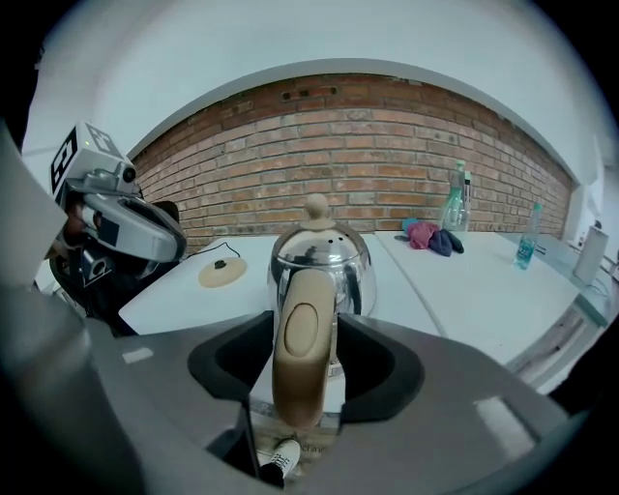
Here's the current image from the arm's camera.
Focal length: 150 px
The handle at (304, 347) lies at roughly 2.6 in from the camera.
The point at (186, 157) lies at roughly 24.2 in from the camera.
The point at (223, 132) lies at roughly 21.7 in from the camera.
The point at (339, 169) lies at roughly 22.1 in from the camera.
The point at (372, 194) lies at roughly 22.8 in from the camera.
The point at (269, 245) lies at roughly 24.0 in from the camera.
